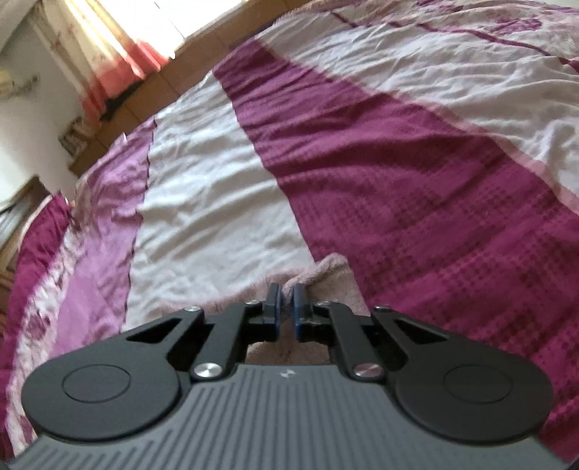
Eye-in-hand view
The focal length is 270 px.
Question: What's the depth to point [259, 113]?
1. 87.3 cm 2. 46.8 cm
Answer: 2

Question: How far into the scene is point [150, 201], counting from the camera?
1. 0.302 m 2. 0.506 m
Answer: 2

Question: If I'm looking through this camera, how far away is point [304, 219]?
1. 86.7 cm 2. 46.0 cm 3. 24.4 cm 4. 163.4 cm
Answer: 3

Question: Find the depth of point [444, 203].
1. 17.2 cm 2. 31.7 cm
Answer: 1

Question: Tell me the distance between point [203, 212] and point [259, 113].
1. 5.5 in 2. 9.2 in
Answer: 2

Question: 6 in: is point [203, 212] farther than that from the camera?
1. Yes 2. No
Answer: 1

